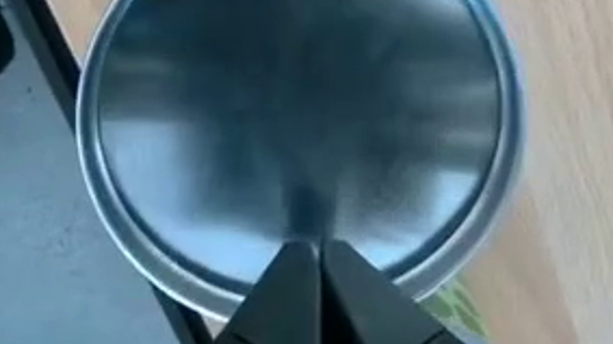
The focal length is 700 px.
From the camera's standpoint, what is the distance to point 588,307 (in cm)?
22.3

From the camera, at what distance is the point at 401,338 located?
0.245 ft

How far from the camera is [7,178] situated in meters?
0.977

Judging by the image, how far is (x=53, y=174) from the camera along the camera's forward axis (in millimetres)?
979

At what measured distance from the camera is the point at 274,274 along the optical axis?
9.1cm

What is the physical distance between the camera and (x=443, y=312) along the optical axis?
0.219m

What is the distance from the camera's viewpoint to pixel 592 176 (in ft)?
0.683

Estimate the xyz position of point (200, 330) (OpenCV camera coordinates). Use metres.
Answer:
(-0.035, 0.051, 0.227)

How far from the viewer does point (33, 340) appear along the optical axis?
3.511ft

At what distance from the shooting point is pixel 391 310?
0.268 ft
